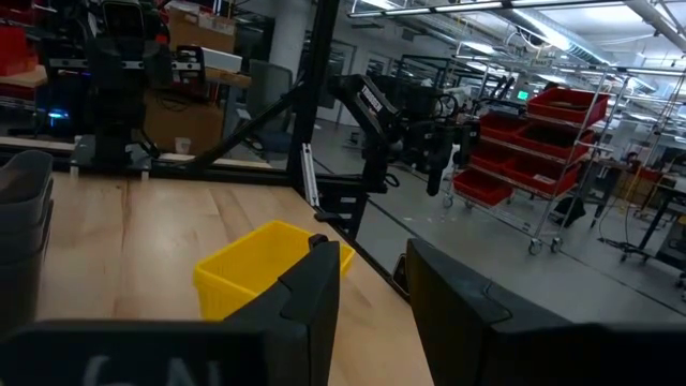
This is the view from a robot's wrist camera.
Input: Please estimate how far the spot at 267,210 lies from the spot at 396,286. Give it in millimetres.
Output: Looks like 301 millimeters.
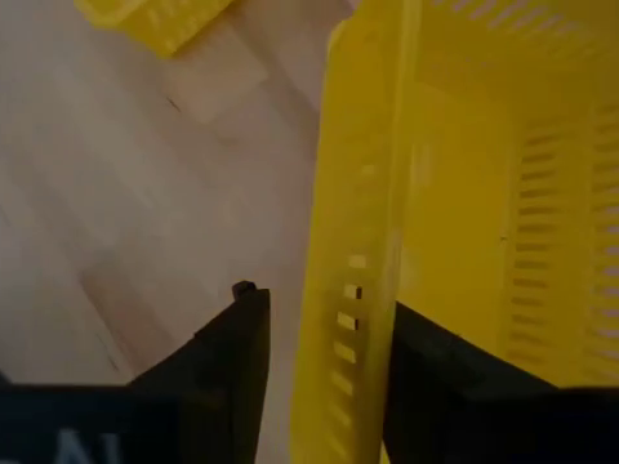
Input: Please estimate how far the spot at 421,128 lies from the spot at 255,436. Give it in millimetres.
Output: Looks like 129 millimeters.
